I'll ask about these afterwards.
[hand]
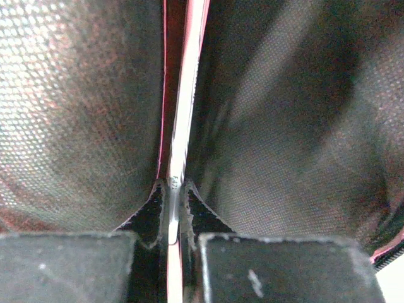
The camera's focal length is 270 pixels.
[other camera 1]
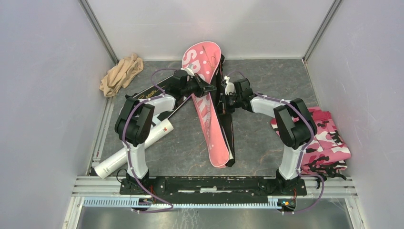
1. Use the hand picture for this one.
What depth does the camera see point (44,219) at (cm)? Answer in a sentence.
Point (44,219) sits about 9.8 cm away.
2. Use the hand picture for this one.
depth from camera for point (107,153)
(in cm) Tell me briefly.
9.5 cm or so.
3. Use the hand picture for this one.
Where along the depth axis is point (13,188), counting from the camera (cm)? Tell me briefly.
8.8 cm.
